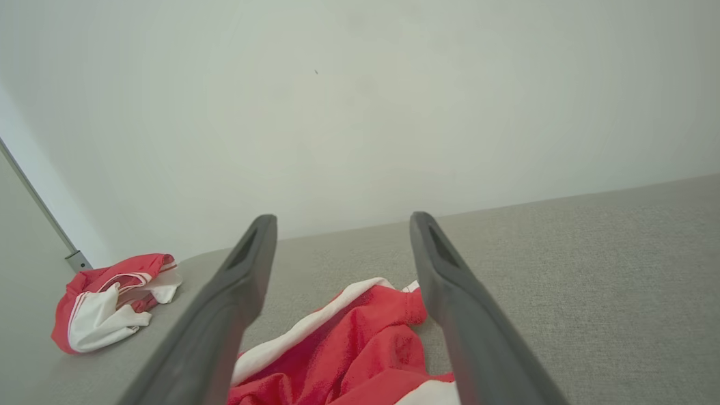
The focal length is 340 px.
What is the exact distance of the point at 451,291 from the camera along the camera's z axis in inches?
3.07

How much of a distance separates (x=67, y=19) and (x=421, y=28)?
2.721ft

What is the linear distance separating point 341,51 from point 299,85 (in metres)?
0.105

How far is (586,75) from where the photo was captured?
1.581ft

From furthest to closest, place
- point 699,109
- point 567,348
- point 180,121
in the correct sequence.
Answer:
point 180,121, point 699,109, point 567,348

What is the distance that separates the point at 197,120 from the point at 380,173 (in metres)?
0.439

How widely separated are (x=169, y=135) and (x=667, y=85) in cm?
94.9

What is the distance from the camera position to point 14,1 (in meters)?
0.786

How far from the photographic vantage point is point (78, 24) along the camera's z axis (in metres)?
0.750

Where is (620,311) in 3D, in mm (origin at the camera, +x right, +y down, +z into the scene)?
(185, 77, 229)

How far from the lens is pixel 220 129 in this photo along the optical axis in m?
0.736

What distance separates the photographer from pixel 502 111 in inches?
21.18

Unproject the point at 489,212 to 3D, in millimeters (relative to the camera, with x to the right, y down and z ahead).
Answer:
(173, 14, 442)

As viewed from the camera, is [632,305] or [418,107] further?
[418,107]

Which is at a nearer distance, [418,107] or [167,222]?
[418,107]

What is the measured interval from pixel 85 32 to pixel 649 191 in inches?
43.60

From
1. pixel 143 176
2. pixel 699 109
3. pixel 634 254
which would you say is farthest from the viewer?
pixel 143 176

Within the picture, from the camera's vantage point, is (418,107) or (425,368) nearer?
(425,368)

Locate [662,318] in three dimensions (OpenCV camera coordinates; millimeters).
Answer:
(203, 77, 212)

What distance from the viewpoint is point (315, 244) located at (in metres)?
0.507

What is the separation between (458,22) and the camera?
20.11 inches

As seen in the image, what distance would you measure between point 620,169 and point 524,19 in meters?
0.272

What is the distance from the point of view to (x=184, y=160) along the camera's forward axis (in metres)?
0.813
